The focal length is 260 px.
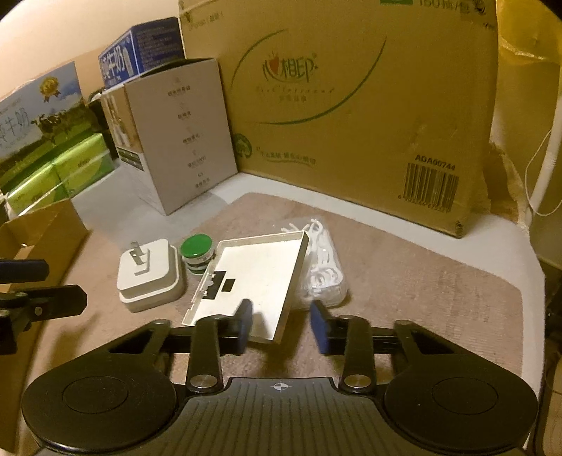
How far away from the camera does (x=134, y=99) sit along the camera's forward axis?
8.71 inches

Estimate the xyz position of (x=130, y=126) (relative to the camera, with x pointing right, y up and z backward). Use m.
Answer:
(-0.170, 0.132, -0.241)

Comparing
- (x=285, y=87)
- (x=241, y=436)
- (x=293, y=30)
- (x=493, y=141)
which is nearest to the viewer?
(x=241, y=436)

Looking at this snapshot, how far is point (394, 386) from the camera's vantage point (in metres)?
0.053

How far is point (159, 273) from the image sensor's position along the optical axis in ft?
0.682

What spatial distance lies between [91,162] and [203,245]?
1.433 feet

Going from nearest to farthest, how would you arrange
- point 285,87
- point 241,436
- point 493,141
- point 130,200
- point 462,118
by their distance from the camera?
point 241,436 < point 462,118 < point 285,87 < point 130,200 < point 493,141

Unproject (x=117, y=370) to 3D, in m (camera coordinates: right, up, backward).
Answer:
(-0.043, -0.034, -0.054)

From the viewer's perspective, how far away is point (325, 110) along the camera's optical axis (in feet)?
0.797

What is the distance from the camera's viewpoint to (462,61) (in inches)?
5.19

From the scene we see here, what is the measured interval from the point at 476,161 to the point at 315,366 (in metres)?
0.218

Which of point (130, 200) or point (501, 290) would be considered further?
point (130, 200)

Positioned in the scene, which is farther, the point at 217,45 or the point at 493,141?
the point at 493,141

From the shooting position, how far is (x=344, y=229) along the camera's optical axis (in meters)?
0.266

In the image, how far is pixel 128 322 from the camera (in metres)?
0.202

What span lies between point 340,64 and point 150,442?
276mm

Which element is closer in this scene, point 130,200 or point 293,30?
point 293,30

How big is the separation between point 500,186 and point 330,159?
11.38 inches

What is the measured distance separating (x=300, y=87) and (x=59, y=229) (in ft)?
1.124

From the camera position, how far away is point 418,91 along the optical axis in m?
0.174

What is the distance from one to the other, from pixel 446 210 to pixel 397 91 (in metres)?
0.126

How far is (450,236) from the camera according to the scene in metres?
0.237

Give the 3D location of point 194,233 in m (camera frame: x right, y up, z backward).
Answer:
(-0.097, 0.011, -0.287)
